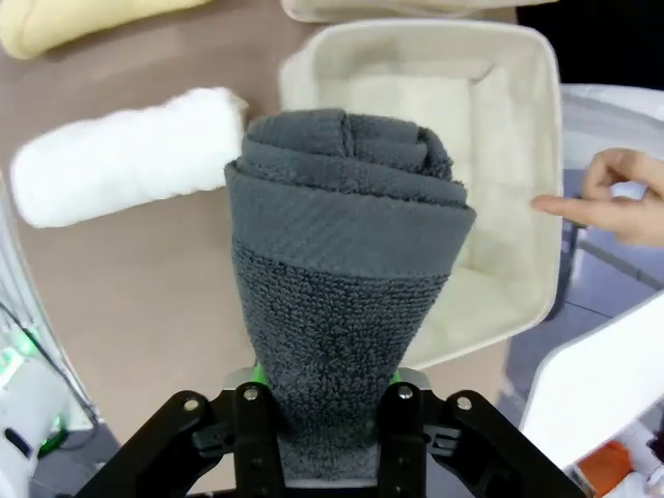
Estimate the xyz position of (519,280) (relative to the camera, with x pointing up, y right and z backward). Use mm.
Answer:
(-27, 204, -381)

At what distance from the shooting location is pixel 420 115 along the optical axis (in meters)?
0.363

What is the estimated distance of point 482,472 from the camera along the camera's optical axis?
0.313 ft

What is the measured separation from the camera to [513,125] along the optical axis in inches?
13.47

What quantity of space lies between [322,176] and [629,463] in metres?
2.612

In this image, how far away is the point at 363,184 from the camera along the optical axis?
0.300 feet

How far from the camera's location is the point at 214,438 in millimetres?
104

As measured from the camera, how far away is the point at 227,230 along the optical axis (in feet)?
1.187

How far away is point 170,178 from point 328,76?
168 mm

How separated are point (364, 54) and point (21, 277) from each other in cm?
57.3

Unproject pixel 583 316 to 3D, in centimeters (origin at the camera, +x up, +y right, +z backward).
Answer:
(-33.6, 138.5, -175.3)

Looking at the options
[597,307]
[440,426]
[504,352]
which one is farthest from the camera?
[597,307]

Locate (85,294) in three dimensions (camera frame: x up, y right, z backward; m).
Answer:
(-0.041, -0.268, -0.344)

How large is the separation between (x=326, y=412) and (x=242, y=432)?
0.094 ft

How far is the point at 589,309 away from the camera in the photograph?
1739mm

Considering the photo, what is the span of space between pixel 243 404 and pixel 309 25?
332 mm

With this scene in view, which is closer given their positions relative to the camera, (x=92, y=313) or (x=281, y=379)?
(x=281, y=379)

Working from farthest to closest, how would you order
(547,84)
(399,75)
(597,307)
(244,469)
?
(597,307) → (399,75) → (547,84) → (244,469)

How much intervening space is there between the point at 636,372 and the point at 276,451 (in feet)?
3.615

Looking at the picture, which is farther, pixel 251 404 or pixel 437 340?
pixel 437 340

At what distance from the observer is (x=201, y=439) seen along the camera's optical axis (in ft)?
0.334

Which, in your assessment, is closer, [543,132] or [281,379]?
[281,379]

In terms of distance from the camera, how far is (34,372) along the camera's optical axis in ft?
1.558
